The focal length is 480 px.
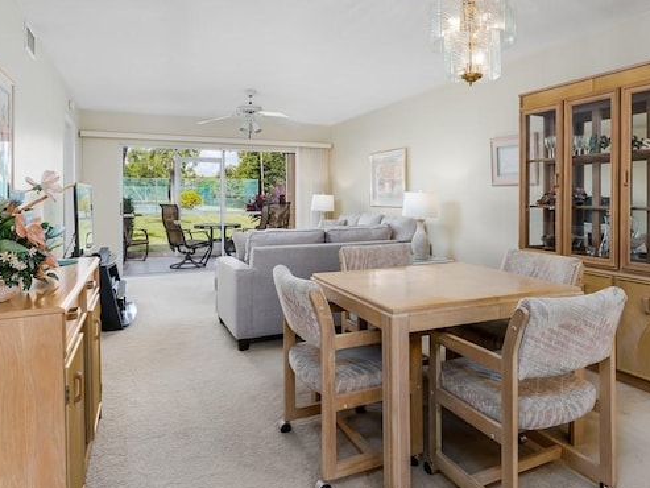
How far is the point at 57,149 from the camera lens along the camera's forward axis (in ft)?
15.8

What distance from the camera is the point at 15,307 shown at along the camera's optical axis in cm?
139

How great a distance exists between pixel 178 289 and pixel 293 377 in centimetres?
423

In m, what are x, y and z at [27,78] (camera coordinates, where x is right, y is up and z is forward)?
(-2.15, 1.19, 3.51)

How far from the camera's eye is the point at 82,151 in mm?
6916

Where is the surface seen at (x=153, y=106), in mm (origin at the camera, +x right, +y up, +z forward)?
(-2368, 1906, 6688)

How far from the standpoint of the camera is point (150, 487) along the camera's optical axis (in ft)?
6.39

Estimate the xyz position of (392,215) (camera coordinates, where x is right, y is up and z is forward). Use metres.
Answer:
(0.90, 0.38, 6.35)

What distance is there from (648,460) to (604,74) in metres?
2.29

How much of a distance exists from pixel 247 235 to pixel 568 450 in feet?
9.51

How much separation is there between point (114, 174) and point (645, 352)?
685cm

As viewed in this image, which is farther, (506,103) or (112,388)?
(506,103)

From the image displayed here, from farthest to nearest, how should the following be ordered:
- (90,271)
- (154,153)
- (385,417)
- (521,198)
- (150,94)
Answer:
(154,153) > (150,94) > (521,198) > (90,271) > (385,417)

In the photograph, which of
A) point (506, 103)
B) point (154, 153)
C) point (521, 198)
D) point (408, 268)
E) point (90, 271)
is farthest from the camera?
point (154, 153)

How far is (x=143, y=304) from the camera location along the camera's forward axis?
17.6 ft

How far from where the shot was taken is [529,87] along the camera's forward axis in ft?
13.8

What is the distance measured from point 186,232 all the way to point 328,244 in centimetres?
452

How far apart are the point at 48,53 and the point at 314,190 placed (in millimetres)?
4666

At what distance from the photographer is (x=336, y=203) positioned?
8.16 m

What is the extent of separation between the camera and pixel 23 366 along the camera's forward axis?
4.41 feet

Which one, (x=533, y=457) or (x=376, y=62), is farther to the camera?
(x=376, y=62)

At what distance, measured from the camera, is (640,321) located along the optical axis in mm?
2826

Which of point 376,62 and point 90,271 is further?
point 376,62
